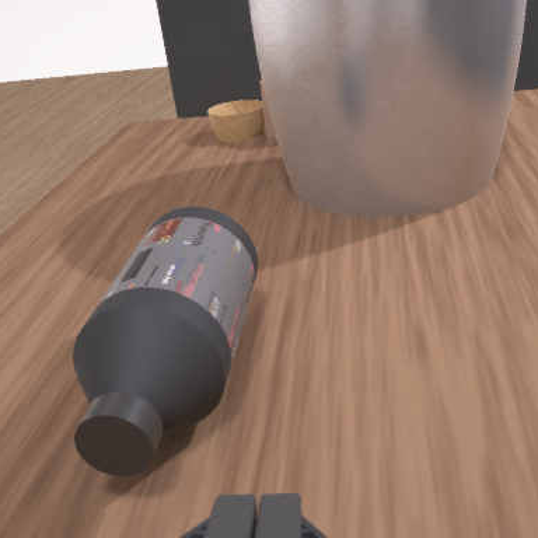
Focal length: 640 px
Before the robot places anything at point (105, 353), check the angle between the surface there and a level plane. 41°.
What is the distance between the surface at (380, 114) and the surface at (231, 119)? 0.280 metres.
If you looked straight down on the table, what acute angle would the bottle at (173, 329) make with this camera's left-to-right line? 83°.
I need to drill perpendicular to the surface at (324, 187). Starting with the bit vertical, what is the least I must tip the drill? 78°.
